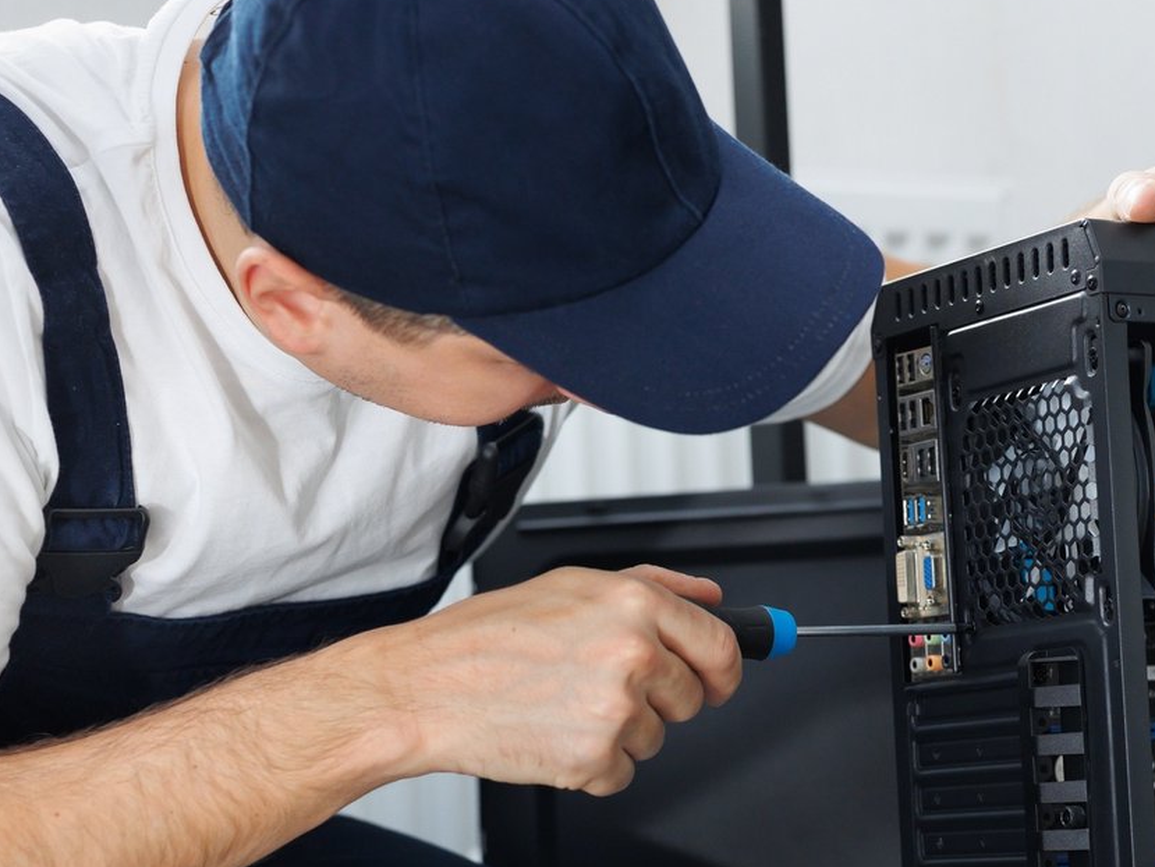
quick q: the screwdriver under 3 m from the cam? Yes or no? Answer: yes
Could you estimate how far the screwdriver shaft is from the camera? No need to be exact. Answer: 1.4 m
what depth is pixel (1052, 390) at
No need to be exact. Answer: 1.4 m
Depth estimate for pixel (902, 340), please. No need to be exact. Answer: 1.5 m
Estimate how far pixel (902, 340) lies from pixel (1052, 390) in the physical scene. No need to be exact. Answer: 0.1 m
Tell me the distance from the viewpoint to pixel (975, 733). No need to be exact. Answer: 1.5 m
